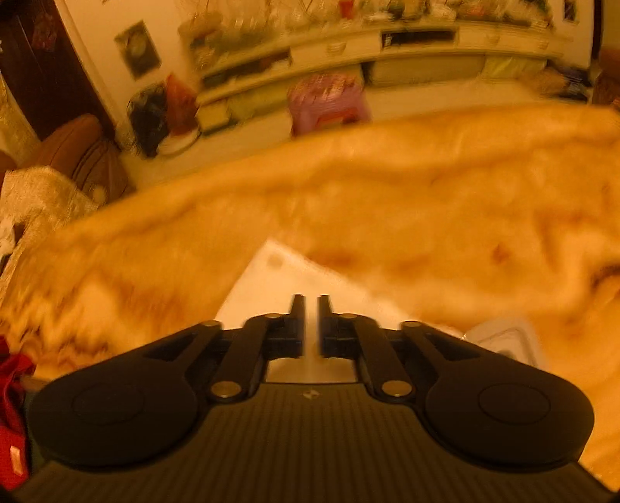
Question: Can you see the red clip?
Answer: No.

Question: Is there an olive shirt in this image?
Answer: No.

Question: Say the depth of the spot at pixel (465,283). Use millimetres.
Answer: Approximately 179 mm.

